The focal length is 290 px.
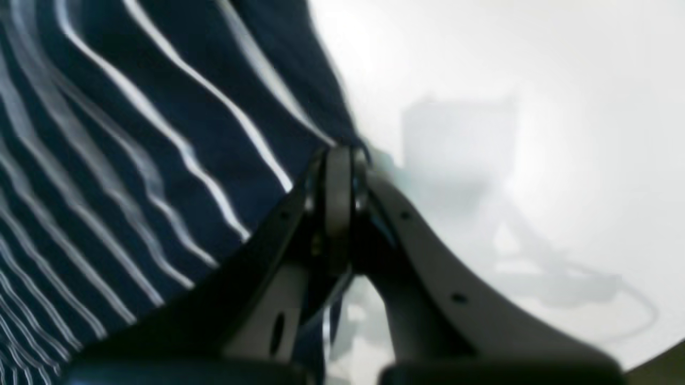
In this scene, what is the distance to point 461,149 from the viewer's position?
11.8cm

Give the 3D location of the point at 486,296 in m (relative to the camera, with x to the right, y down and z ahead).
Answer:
(0.028, 0.020, 0.057)

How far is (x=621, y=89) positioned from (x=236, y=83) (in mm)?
144

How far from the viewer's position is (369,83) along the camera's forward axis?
0.115m

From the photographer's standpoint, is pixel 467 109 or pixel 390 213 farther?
pixel 467 109

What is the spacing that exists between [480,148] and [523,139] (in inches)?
0.62

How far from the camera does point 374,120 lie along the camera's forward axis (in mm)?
119

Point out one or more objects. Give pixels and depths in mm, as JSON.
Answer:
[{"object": "white table", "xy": [535, 80], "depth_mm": 106}]

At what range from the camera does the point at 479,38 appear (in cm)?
10.4

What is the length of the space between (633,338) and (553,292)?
46 millimetres

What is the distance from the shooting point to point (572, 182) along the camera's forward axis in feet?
0.381

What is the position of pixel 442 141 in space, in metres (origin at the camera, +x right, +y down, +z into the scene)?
(0.040, -0.020, 0.118)

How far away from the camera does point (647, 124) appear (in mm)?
106

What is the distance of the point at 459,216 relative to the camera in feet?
0.417

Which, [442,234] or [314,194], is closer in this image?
[314,194]

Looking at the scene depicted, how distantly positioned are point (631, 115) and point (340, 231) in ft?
0.375

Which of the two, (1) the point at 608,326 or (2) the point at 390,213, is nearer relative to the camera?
(2) the point at 390,213

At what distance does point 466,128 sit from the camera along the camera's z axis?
0.115m
